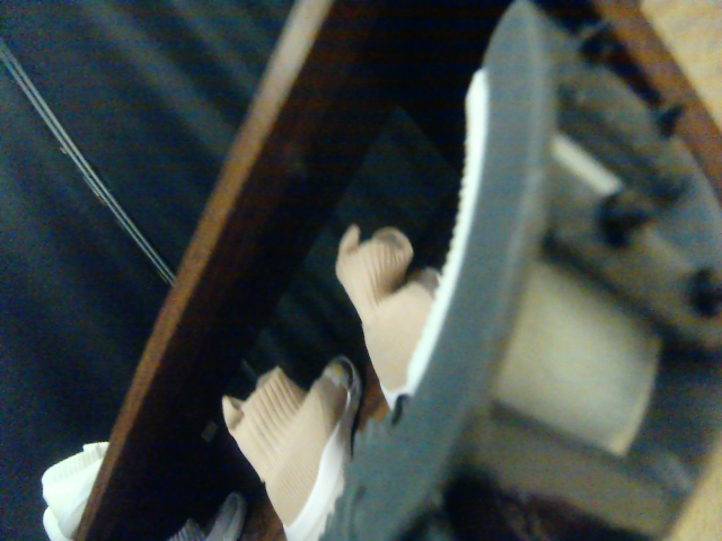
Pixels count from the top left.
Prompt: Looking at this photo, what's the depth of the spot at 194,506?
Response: Estimated at 0.341 m.

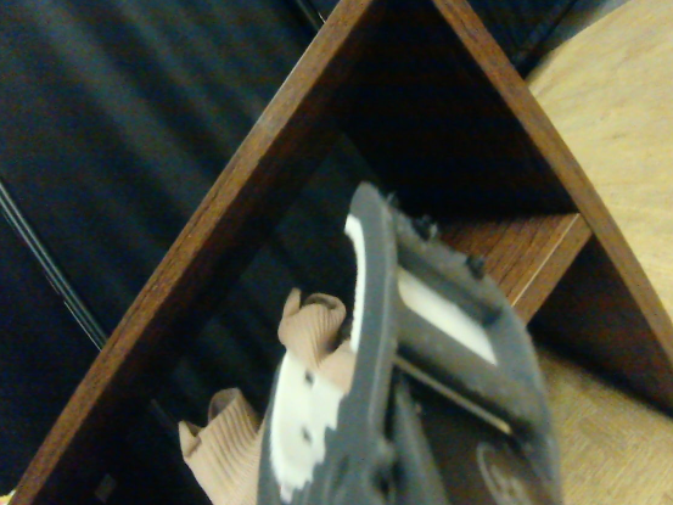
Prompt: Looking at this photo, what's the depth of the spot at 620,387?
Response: Estimated at 0.263 m.

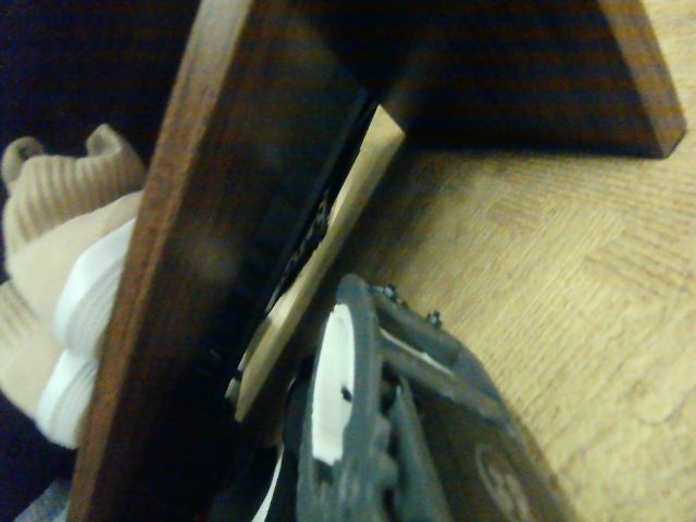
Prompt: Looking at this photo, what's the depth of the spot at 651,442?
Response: Estimated at 0.073 m.

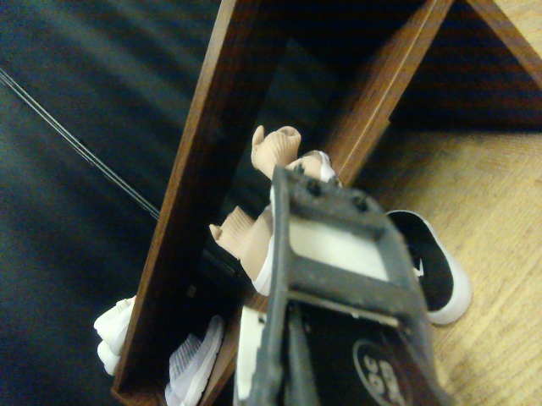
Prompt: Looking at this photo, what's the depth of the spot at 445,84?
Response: Estimated at 0.221 m.

